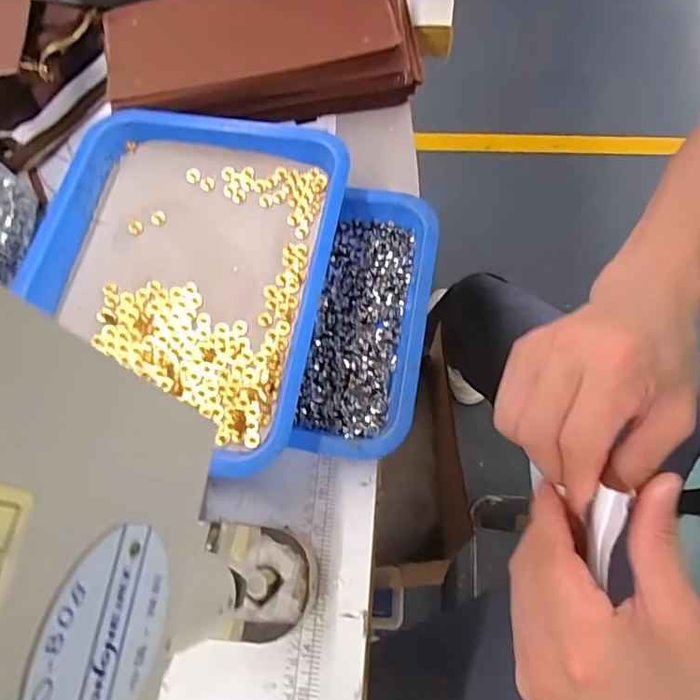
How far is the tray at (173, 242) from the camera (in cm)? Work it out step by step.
Opposite edges: (293, 124), (214, 478)
True size ≈ 27.9 cm
Size in pixels = √((293 − 214)² + (478 − 124)²) = 363 px
Focal length ≈ 520 px
Distance = focal length × true size ÷ size in pixels = 520 × 27.9 ÷ 363 = 40.0 cm
